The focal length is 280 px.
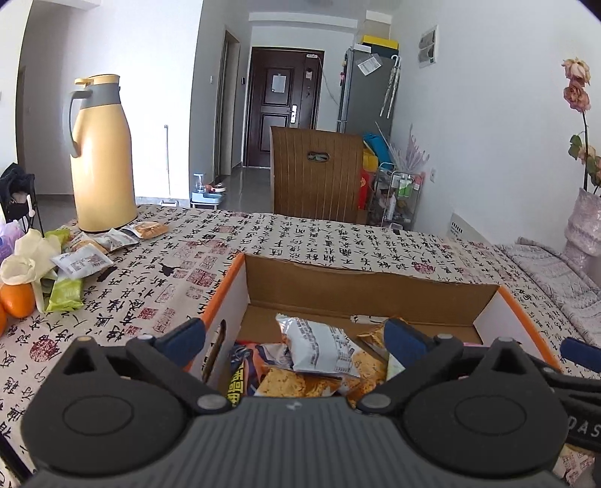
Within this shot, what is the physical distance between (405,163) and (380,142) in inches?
13.62

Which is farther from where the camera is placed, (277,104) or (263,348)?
(277,104)

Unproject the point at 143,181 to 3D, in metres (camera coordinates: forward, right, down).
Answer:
(2.524, -1.557, -0.717)

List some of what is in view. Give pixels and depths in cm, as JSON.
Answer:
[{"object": "yellow jug", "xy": [100, 157], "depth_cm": 40.5}, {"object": "cardboard box", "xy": [368, 291], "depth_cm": 30.4}]

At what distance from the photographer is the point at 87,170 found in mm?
401

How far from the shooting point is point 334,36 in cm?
347.6

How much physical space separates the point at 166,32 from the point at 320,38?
267.0cm

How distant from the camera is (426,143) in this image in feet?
5.931

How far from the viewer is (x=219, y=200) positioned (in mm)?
2673

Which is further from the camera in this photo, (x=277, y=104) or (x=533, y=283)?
(x=277, y=104)

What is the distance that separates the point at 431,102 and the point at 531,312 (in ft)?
6.186

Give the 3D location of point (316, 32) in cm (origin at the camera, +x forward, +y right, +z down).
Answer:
(344.8, 33.2, -346.6)

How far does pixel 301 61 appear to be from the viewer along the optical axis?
3753 mm

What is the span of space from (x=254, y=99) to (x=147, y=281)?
14.869 feet

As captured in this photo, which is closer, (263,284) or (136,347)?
(136,347)

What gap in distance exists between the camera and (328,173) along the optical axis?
42.97 inches

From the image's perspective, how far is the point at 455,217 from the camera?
1.380 metres

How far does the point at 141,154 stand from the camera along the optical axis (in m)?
2.391
